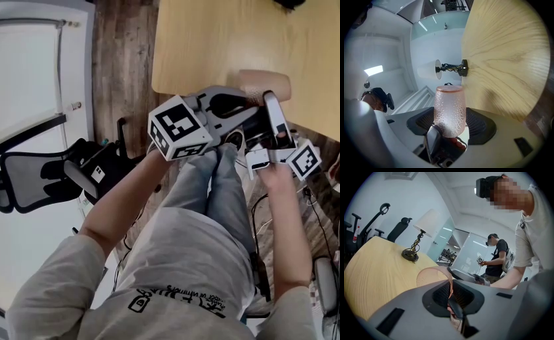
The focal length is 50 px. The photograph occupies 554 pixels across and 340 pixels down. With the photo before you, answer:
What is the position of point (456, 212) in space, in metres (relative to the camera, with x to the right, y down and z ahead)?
(0.340, -2.339, 2.157)

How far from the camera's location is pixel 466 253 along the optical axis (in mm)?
2118

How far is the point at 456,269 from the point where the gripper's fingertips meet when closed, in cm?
2.4

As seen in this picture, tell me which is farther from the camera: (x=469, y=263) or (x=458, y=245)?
(x=458, y=245)

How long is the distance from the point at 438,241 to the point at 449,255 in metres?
1.86

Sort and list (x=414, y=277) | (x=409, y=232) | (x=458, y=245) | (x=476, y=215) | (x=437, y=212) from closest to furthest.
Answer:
1. (x=414, y=277)
2. (x=437, y=212)
3. (x=409, y=232)
4. (x=476, y=215)
5. (x=458, y=245)

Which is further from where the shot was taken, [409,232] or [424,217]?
[409,232]

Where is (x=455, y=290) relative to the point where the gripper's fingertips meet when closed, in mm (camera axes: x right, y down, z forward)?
(3, 17, -22)

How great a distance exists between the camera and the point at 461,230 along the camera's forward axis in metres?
2.39

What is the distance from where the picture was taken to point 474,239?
6.832 ft

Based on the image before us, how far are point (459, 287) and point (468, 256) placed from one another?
6.994 feet

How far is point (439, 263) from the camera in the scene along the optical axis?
10.498ft

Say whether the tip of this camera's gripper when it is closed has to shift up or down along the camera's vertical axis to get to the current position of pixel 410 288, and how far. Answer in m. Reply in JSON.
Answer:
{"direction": "down", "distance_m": 0.058}

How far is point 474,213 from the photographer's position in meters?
1.88

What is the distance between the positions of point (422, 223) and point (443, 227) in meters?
1.96

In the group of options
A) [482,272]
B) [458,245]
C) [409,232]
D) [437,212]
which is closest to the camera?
[437,212]

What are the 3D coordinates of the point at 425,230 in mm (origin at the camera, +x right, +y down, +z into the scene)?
(-142, -153, 255)

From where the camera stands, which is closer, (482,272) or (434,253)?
(482,272)

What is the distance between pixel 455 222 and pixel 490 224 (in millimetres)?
1900

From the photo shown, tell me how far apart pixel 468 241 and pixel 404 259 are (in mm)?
2341

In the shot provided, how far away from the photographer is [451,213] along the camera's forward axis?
1972mm

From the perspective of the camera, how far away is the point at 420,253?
546 mm

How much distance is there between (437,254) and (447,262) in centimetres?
205.3

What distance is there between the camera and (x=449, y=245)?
401.4 centimetres

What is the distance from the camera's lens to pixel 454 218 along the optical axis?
2280mm

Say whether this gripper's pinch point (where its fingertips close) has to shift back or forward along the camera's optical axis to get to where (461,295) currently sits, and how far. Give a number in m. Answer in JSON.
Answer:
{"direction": "back", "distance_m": 0.038}

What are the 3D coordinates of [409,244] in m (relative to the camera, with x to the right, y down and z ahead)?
(-1.141, -0.337, 1.162)
